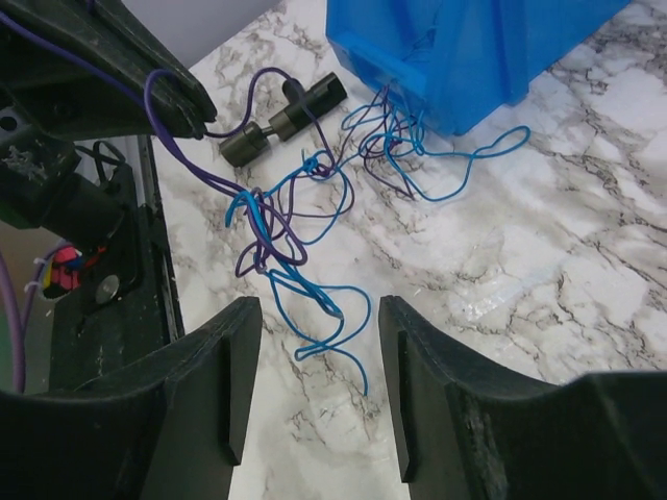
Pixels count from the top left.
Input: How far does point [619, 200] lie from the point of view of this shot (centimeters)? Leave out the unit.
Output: 23.3
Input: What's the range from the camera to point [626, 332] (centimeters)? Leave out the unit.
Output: 20.0
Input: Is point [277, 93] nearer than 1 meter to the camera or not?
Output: Yep
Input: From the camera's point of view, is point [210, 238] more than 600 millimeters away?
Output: Nope
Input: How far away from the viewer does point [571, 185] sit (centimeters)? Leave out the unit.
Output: 25.0
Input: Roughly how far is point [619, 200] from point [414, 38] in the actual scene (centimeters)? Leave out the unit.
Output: 23.7
